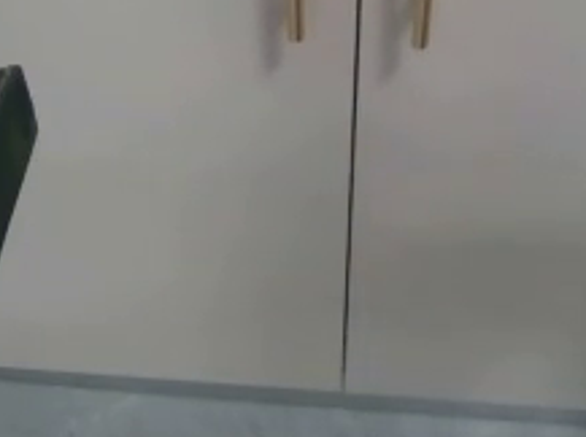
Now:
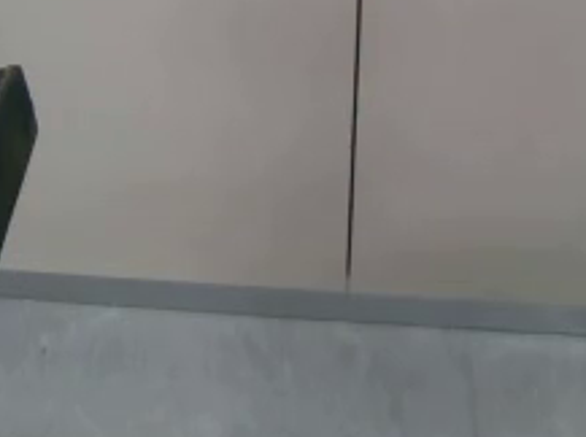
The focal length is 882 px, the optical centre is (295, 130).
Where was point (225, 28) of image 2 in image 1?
[236, 194]
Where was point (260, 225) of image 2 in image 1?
[266, 340]
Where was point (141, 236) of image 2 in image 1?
[161, 347]
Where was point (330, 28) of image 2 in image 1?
[327, 196]
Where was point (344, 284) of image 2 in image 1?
[339, 383]
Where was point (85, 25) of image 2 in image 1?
[115, 190]
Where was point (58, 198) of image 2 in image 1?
[88, 318]
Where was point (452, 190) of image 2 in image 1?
[433, 316]
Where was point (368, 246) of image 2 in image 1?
[361, 358]
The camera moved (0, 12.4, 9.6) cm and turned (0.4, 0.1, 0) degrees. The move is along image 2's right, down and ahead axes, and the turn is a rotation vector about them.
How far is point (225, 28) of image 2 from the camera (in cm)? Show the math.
Match in image 1: (236, 194)
Lens distortion: small
Corrected for the turn = (236, 194) rotated by (-0.4, -0.1, 0) degrees = (234, 200)
Shift in y = 200 − 28 = 172 px
Pixels from centre = 200 − 130 = 70 px
Depth = (focal length × move down − pixels from centre × move ahead) / shift = (882 × 12.4 − 70 × 9.6) / 172 = (10936.8 − 672) / 172 = 10264.8 / 172 = 59.7 cm
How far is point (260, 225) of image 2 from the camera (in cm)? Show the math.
Match in image 1: (266, 340)
Lens distortion: small
Corrected for the turn = (266, 340) rotated by (-0.4, -0.1, 0) degrees = (264, 347)
Shift in y = 347 − 225 = 122 px
Pixels from centre = 347 − 130 = 217 px
Depth = (focal length × move down − pixels from centre × move ahead) / shift = (882 × 12.4 − 217 × 9.6) / 122 = (10936.8 − 2083.2) / 122 = 8853.6 / 122 = 72.6 cm
